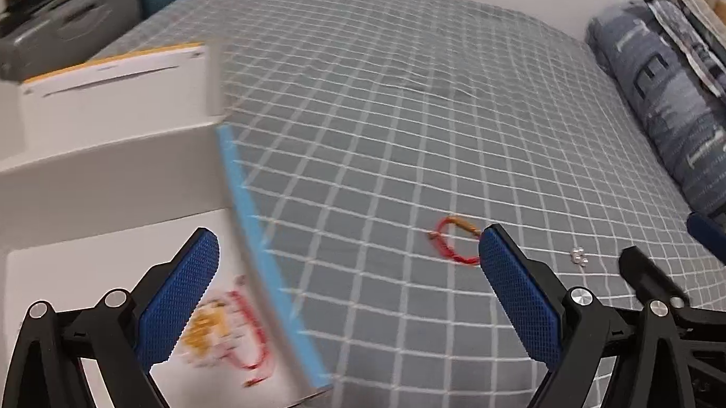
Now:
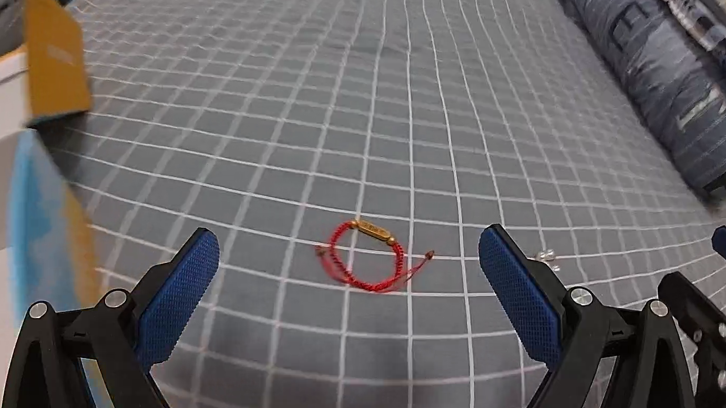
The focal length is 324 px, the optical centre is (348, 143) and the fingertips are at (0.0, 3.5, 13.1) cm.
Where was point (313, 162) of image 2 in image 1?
[417, 176]
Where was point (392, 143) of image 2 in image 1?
[469, 166]
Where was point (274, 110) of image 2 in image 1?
[382, 135]
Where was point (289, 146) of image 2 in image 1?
[396, 163]
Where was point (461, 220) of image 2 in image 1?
[521, 224]
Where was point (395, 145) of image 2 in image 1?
[471, 168]
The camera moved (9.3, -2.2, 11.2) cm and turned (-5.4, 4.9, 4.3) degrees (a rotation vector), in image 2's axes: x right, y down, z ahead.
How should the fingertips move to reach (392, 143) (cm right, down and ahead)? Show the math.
Same point in image 1: (469, 166)
Lens distortion: too large to triangulate
Estimated depth ≈ 36.3 cm
Right of the camera = (x − centre x) × depth ÷ focal length = (392 − 348) × 36.3 ÷ 324 = 4.9 cm
Down from the camera = (y − centre y) × depth ÷ focal length = (143 − 143) × 36.3 ÷ 324 = 0.0 cm
Offset = (right, down, depth) − fingertips = (4.9, 0.0, 36.3) − (0.0, 3.5, 13.1) = (4.9, -3.5, 23.2) cm
Between the fingers? no
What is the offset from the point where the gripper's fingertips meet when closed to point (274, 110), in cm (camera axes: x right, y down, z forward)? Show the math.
Same point in image 1: (382, 135)
Lens distortion: small
Corrected for the turn = (382, 135) rotated by (5.4, -4.9, -4.3) degrees = (352, 103)
Shift in x = 352 − 274 = 78 px
Pixels from centre = 352 − 348 = 4 px
Depth = (focal length × move right − pixels from centre × move ahead) ÷ shift = (324 × 9.3 − 4 × 11.2) ÷ 78 = (3013.2 − 44.8) ÷ 78 = 2968.4 ÷ 78 = 38.1 cm
Right of the camera ≈ -8.8 cm
Down from the camera ≈ -4.0 cm
Offset = (right, down, depth) − fingertips = (-8.8, -4.0, 38.1) − (0.0, 3.5, 13.1) = (-8.8, -7.5, 25.0) cm
Between the fingers? no
